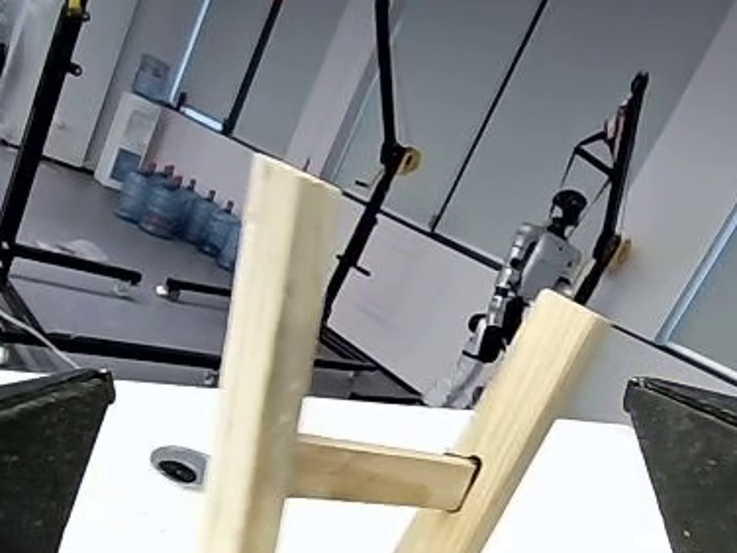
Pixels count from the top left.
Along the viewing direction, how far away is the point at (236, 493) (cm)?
15.9 cm
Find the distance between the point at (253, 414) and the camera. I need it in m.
0.155 m
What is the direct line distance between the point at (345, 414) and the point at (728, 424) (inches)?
24.7 in
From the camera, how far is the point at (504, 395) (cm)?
21.7 cm
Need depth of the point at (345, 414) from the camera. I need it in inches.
26.6 in
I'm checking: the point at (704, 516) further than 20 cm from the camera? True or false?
false
